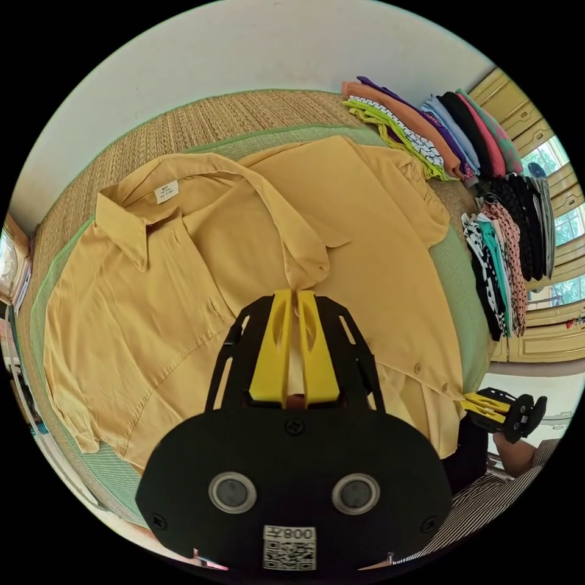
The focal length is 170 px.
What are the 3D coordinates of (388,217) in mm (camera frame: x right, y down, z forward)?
(132, -115, 211)

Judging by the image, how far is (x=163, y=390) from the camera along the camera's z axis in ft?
0.447

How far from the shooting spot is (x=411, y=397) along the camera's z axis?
0.612ft

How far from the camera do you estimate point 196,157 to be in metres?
0.153

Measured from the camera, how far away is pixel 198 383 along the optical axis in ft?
0.483

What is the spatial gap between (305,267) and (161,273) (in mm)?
157

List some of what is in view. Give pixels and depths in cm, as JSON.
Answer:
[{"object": "inner neck label", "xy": [165, 192], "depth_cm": 15.2}]

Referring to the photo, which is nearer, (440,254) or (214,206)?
(214,206)

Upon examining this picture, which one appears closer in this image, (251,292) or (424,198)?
(251,292)

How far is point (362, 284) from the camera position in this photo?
0.194 meters

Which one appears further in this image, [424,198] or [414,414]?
[424,198]

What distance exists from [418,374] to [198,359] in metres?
0.278

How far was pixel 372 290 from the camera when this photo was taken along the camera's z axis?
0.196m

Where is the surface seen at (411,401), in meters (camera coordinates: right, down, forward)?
(0.165, 0.148, 0.186)

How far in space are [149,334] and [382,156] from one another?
1.481ft

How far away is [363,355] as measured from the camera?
0.076m

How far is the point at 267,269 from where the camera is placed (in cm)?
17.6

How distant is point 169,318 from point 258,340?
0.130 meters
